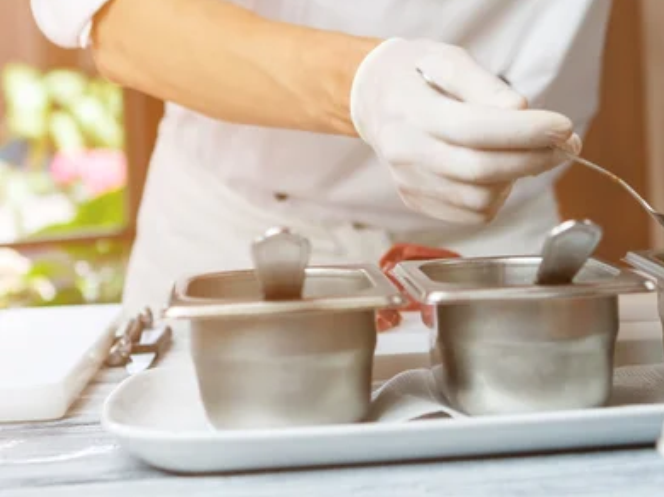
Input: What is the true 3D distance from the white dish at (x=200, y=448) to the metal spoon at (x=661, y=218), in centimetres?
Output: approx. 29.6 cm
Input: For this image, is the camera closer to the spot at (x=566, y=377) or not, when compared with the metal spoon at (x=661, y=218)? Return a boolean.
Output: true
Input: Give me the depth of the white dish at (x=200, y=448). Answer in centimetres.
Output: approx. 76.1 cm
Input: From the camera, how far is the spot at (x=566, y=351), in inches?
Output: approx. 31.3 in
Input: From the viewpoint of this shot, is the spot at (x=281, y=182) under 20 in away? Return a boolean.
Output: false
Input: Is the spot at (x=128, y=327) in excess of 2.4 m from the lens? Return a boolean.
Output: false
